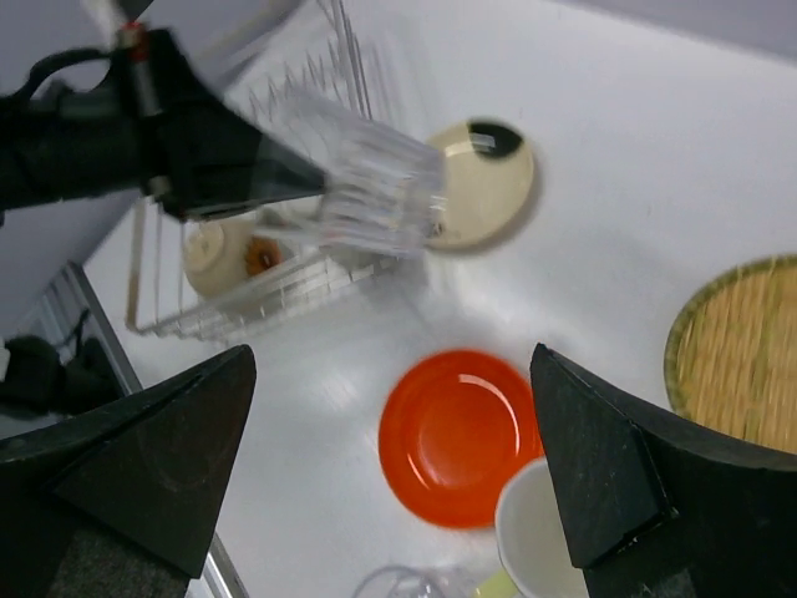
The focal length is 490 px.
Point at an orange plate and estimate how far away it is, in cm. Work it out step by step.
Position in the image: (457, 429)
Endpoints: (406, 506), (509, 365)
Span in the image = sqrt((509 - 406)**2 + (506 - 365)**2) = 175 px
Physical span ~ 15.0 cm
Distance from the camera = focal length * physical span / span in the image = 490 * 15.0 / 175 = 42.0 cm
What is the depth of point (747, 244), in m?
0.385
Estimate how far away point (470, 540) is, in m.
0.400
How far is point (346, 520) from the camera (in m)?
0.453
